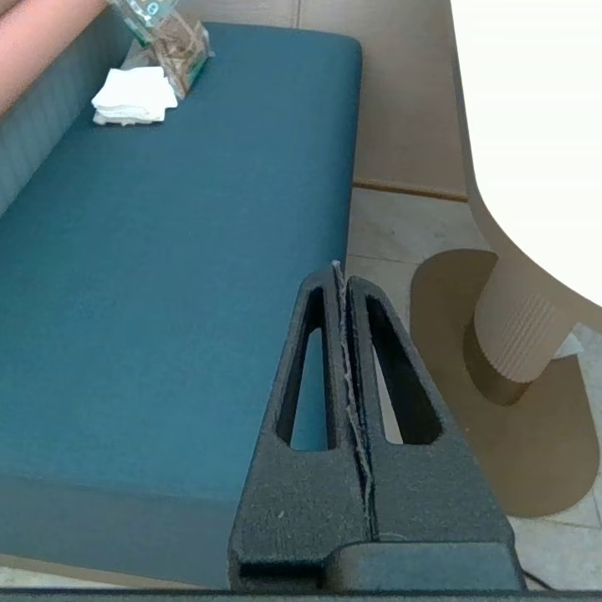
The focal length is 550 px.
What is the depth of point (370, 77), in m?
1.459
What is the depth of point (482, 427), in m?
1.132
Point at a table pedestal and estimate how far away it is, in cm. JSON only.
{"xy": [489, 329], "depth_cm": 104.8}
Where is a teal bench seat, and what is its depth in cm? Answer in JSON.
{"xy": [50, 425], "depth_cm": 57.5}
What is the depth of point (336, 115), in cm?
104.7
